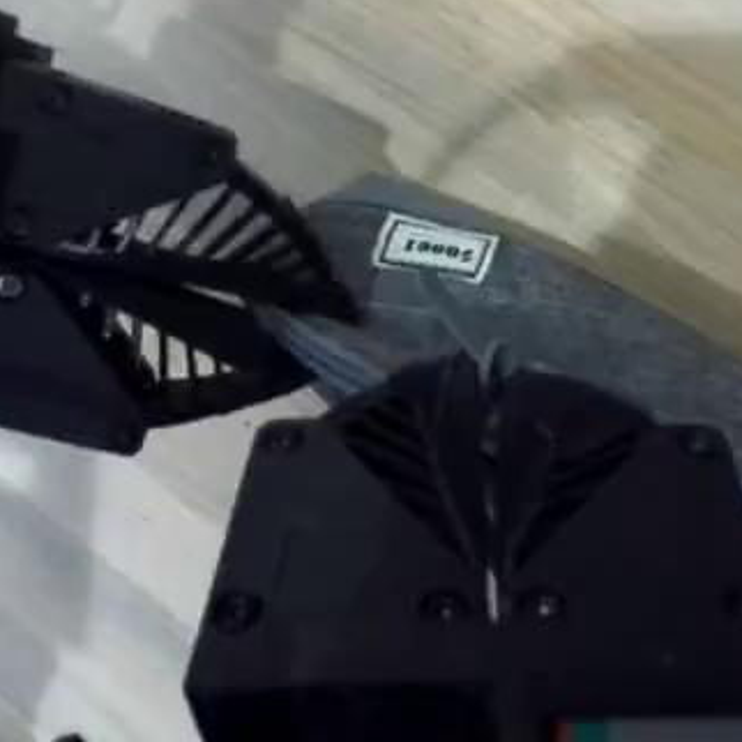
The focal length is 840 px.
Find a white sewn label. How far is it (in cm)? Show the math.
Location: (420, 245)
Edge pixels: (379, 238), (489, 263)
Apparent size = √((489 − 379)² + (263 − 238)²) = 113 px
Real size ≈ 3.6 cm
Depth = focal length × real size / apparent size = 840 × 3.6 / 113 = 26.8 cm
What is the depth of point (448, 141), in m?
0.30
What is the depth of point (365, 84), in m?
0.30
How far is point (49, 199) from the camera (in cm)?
19.4
